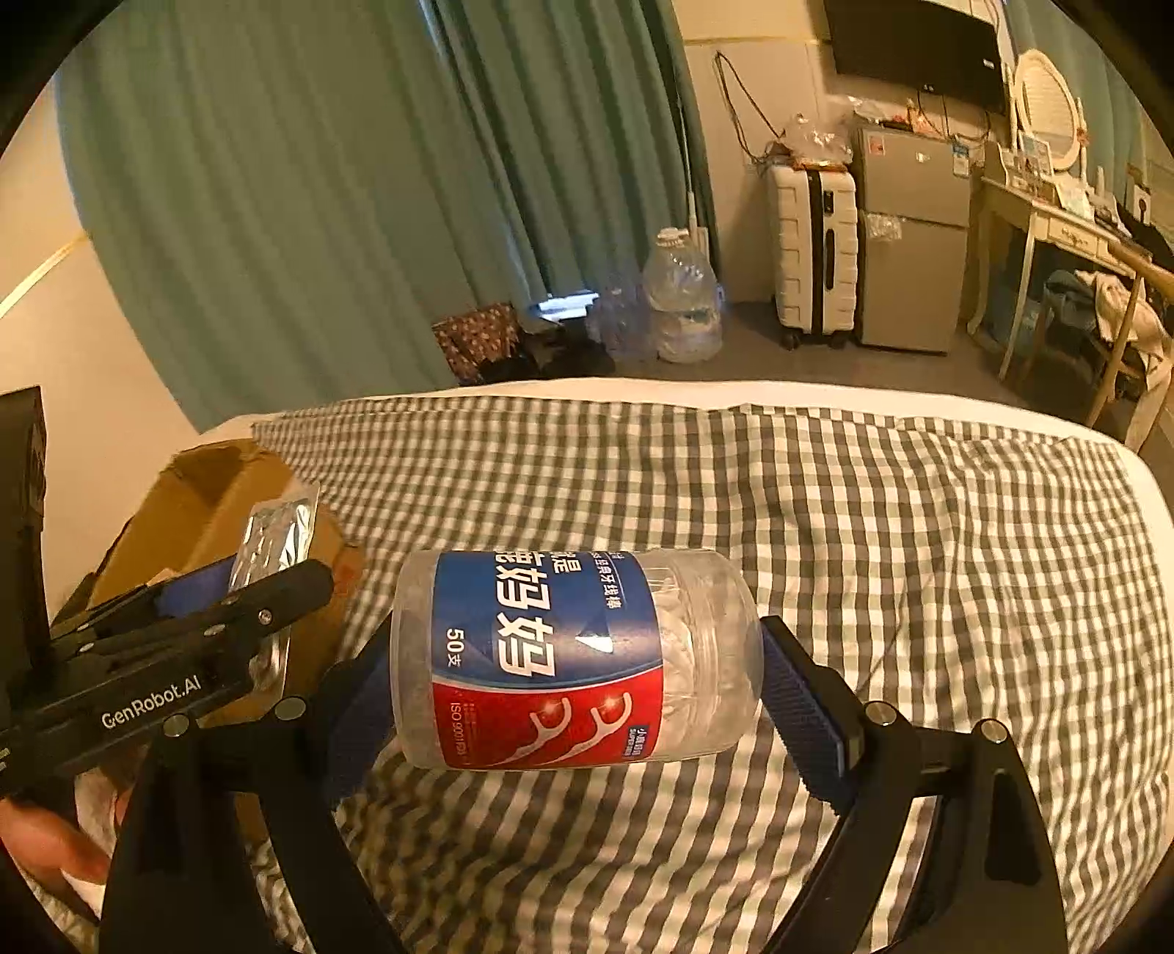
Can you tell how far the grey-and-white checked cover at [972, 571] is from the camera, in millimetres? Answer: 206 millimetres.
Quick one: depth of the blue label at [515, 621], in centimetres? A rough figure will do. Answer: 10 centimetres.
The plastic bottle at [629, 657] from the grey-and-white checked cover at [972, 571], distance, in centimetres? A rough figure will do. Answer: 26 centimetres.
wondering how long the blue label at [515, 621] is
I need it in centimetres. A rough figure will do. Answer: 5 centimetres.
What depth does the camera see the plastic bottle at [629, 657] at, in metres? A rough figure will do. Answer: 0.10 metres.
